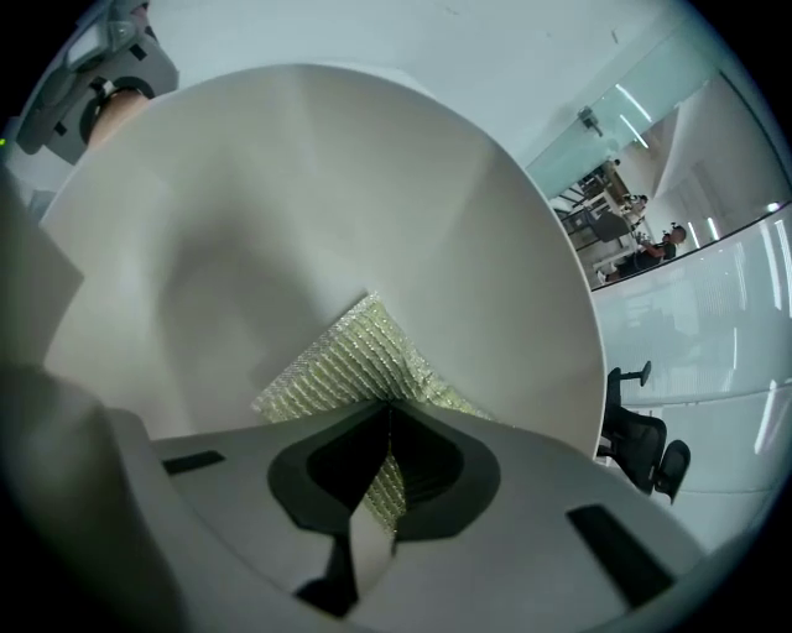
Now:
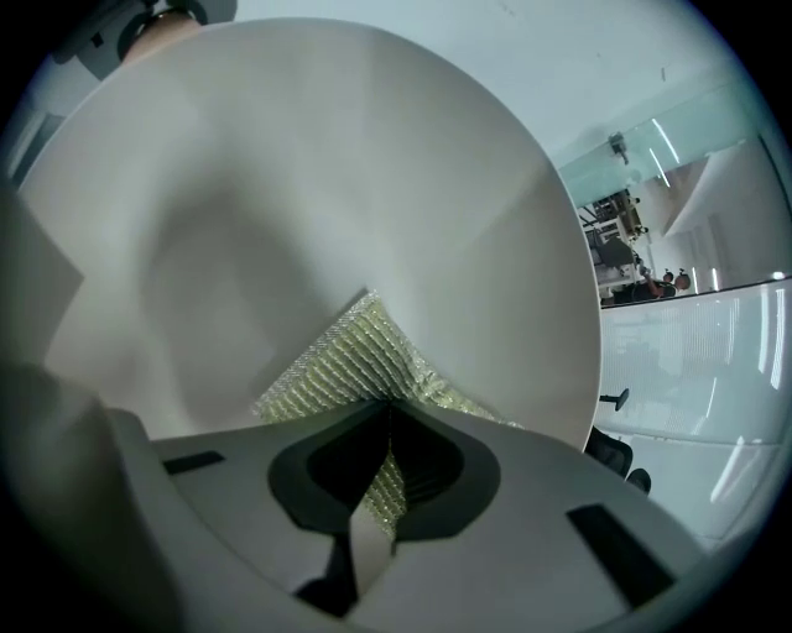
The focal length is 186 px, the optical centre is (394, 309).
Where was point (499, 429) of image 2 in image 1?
on the gripper
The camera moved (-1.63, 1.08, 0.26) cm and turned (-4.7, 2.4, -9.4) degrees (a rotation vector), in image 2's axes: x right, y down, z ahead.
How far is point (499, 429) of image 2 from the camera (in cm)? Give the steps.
In image 1: it moves with the camera, so can't triangulate
Depth by eye: about 6.2 cm
